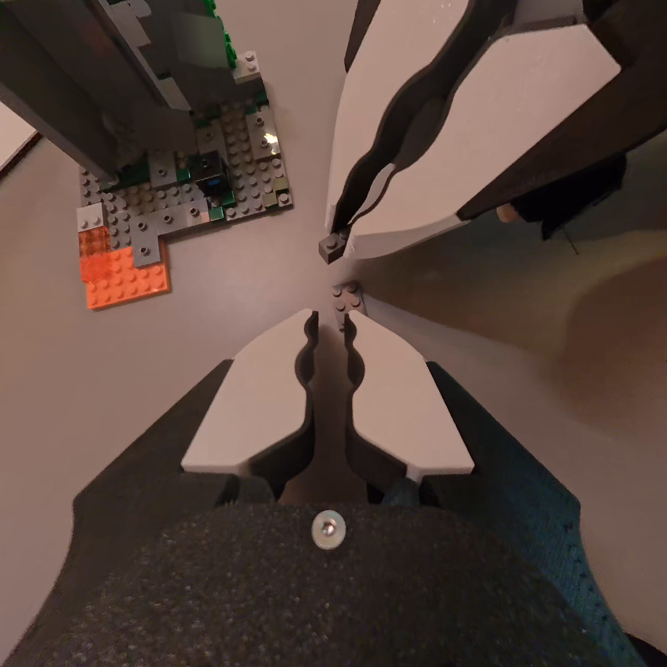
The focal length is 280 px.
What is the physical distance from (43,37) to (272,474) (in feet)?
0.72

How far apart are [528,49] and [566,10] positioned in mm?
18

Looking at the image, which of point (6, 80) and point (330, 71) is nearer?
point (6, 80)

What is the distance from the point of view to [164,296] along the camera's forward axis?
16.5 cm

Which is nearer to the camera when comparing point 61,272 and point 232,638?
point 232,638

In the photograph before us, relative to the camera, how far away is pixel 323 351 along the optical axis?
151 millimetres

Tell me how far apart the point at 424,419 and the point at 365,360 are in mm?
28

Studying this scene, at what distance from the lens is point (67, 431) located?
0.15m

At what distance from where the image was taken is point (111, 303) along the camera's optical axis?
163 millimetres

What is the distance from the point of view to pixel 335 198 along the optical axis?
4.53 inches

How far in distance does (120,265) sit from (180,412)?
0.455ft

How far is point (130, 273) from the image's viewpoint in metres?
0.16

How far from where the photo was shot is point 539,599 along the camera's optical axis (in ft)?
0.14

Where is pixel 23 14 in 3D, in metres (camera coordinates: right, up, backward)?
(-0.136, 0.141, -0.125)

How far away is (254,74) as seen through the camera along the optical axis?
16.8 cm

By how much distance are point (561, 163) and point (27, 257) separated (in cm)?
26.8

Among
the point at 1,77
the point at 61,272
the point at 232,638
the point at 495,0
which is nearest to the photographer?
the point at 232,638

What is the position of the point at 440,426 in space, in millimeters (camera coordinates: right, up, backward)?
(27, -24, -73)

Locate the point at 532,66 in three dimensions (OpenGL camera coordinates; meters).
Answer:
(0.047, 0.063, -0.066)

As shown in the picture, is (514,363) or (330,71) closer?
(514,363)

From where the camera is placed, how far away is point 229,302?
0.527 ft

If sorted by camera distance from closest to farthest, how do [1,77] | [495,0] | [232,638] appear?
[232,638], [495,0], [1,77]

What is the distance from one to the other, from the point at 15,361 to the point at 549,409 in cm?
28.9
